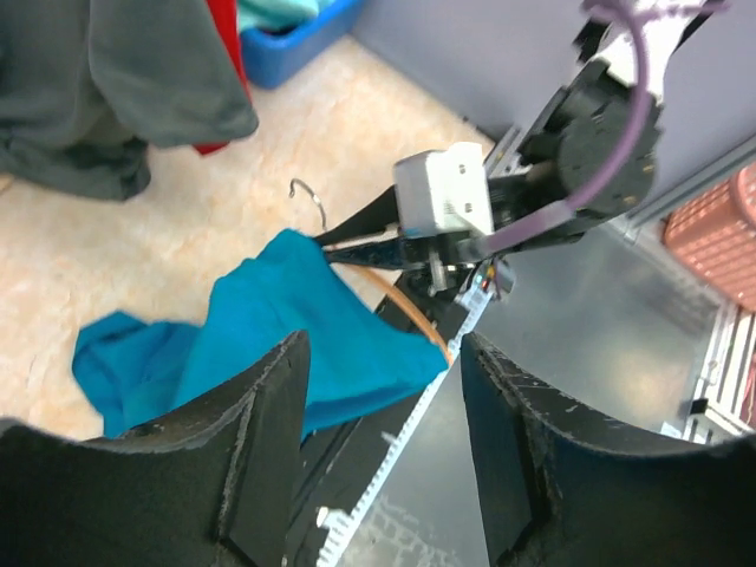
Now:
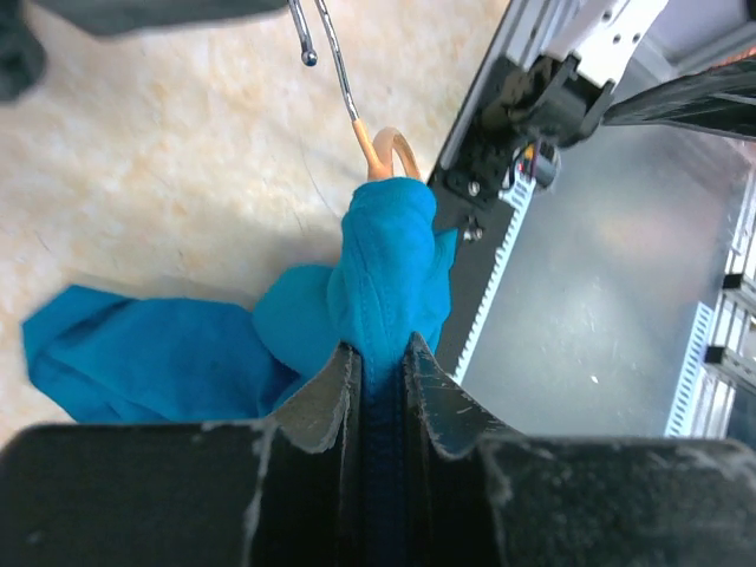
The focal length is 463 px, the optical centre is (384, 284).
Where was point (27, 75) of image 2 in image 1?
[136, 187]
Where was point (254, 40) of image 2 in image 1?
[282, 178]
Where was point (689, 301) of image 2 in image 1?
[652, 420]
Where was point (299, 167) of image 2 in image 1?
hidden
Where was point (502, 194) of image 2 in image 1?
[459, 298]
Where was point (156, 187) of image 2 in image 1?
[194, 260]
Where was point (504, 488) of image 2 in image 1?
on the gripper
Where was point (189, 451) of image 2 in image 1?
on the gripper
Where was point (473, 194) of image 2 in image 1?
[431, 295]
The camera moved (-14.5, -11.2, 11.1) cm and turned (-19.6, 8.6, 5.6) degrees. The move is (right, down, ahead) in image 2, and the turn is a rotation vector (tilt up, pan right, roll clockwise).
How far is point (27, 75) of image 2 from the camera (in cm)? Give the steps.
Same point in image 1: (136, 187)
Lens distortion: small
With the camera's turn undone = (136, 187) rotated by (19.6, -8.6, -5.6) degrees = (-29, 16)
Shift in y = 16 − 75 = -59 px
Pixels from centre = 16 − 284 = -268 px
Depth = (focal length × move down − pixels from centre × move ahead) / shift = (463 × (-11.2) − (-268) × 11.1) / (-59) = (-5185.6 − (-2974.8)) / (-59) = -2210.8 / (-59) = 37.5 cm
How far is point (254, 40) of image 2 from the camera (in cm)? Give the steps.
Same point in image 1: (282, 178)
Lens distortion: small
With the camera's turn undone = (282, 178) rotated by (19.6, -8.6, -5.6) degrees = (162, -5)
Shift in x = 162 − 254 = -92 px
Pixels from centre = 162 − 384 = -222 px
Depth = (focal length × move right − pixels from centre × move ahead) / shift = (463 × (-14.5) − (-222) × 11.1) / (-92) = (-6713.5 − (-2464.2)) / (-92) = -4249.3 / (-92) = 46.2 cm
